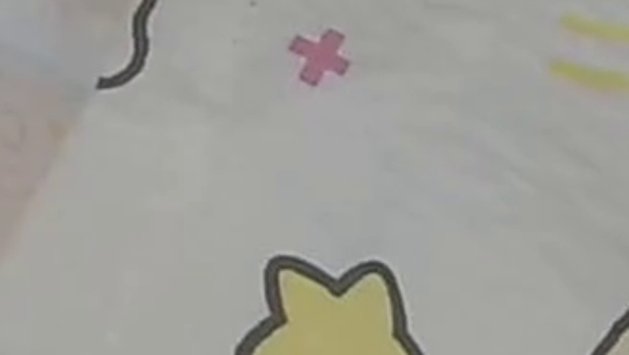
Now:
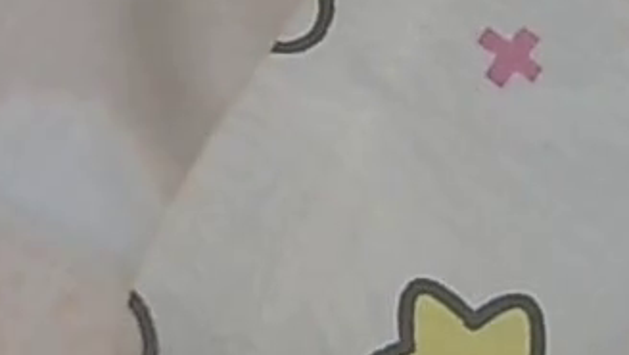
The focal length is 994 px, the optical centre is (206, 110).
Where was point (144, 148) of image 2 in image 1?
out of view
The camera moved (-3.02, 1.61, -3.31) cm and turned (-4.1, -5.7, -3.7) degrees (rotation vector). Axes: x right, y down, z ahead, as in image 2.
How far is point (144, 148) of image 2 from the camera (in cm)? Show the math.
Same point in image 1: out of view, so can't triangulate
Estimated depth ≈ 12.6 cm
